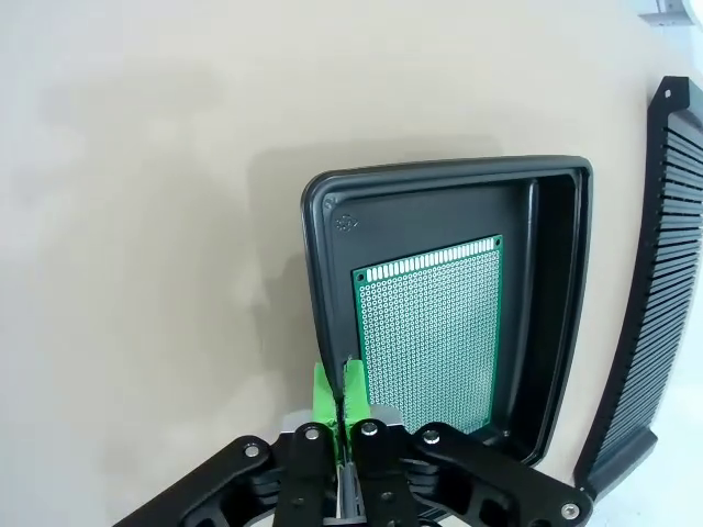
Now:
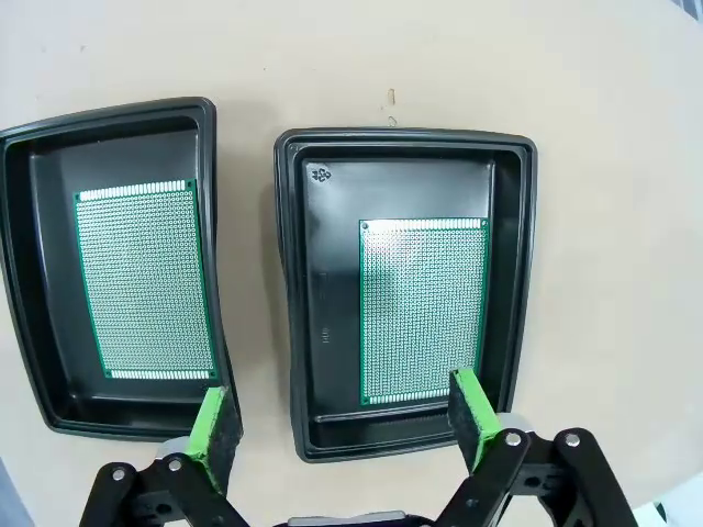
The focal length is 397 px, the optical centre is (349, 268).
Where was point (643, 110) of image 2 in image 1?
[165, 70]
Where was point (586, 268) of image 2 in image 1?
[84, 387]
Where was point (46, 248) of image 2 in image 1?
out of view
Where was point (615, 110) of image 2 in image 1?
[81, 101]
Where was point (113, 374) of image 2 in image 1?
out of view
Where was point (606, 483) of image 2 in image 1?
on the gripper
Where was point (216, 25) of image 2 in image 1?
out of view
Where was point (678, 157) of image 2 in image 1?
[298, 133]
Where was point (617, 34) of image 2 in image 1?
out of view
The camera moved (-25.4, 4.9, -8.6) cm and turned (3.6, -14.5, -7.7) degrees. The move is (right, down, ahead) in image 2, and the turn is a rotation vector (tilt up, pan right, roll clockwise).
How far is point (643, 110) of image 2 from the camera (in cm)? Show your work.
Same point in image 1: (165, 70)
Lens distortion: too large to triangulate
Depth by eye ≈ 23.2 cm
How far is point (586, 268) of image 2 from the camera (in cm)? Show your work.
Same point in image 1: (84, 387)
Lens distortion: too large to triangulate
Depth by eye ≈ 25.1 cm
